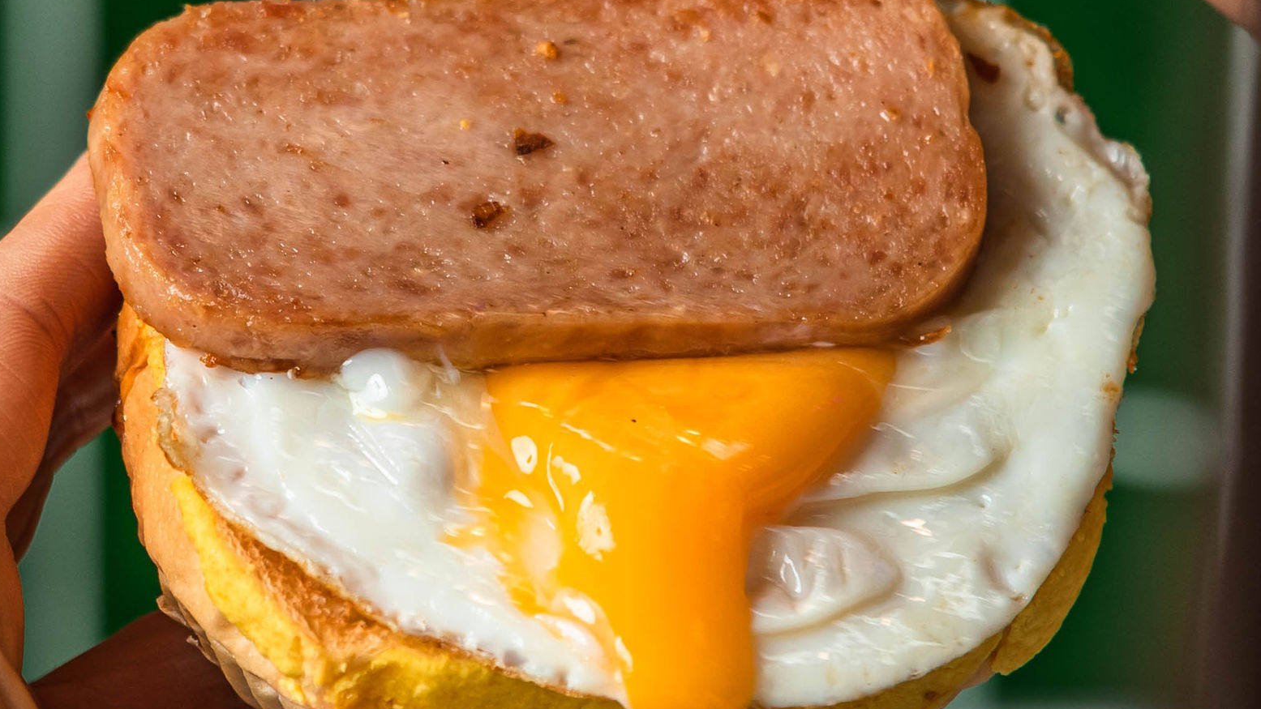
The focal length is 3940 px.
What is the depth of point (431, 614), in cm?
40.4
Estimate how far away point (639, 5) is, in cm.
43.4
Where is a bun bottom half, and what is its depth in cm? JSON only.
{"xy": [434, 676], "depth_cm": 40.3}
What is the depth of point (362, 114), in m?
0.423
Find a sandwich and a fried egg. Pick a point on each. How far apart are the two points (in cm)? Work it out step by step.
Sandwich: pixel (711, 157), depth ≈ 42.5 cm
Fried egg: pixel (810, 472), depth ≈ 41.4 cm
Difference in the image plane ≈ 3.5 cm
Depth difference = 42.5 - 41.4 = 1.1 cm
Straight-line distance = sqrt(difference in the image plane^2 + depth difference^2) = sqrt(3.5^2 + 1.1^2) = 3.7 cm
